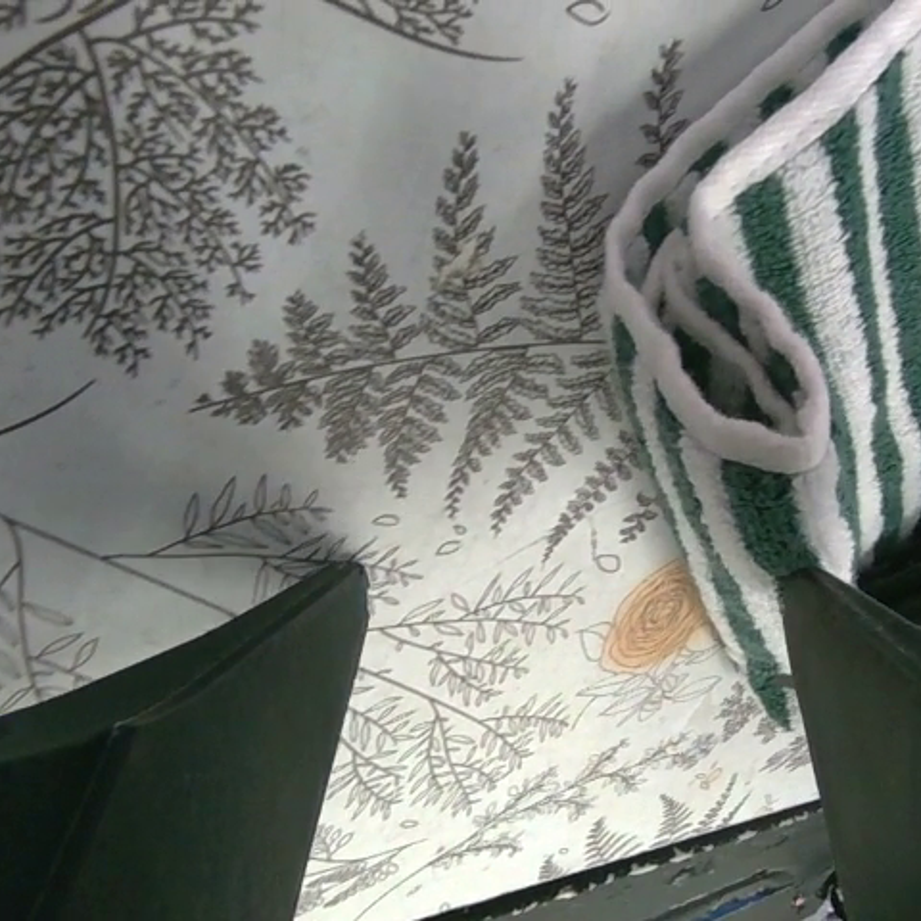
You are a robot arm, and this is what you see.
how far sideways is the striped towel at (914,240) from the tool tip
Answer in a sentence.
With respect to the gripper tips, the lateral displacement of the striped towel is 6.6 cm right.

How far must the end effector move forward until its tips are level with the striped towel? Answer in a sentence.
The along-axis distance from the fingertips to the striped towel works out to 5.6 cm.

